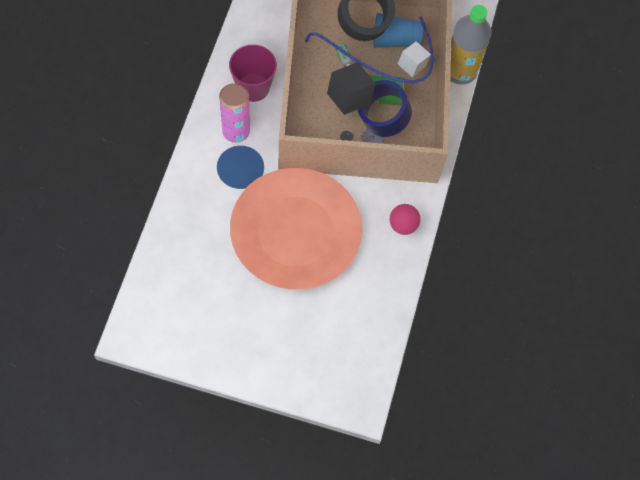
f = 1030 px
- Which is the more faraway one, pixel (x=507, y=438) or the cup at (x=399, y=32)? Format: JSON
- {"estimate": "pixel (x=507, y=438)"}
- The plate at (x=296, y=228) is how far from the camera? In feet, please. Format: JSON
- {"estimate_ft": 6.1}
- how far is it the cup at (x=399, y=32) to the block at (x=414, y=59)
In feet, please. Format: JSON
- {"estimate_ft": 0.4}
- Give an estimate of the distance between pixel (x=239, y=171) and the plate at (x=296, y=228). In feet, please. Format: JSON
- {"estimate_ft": 0.5}
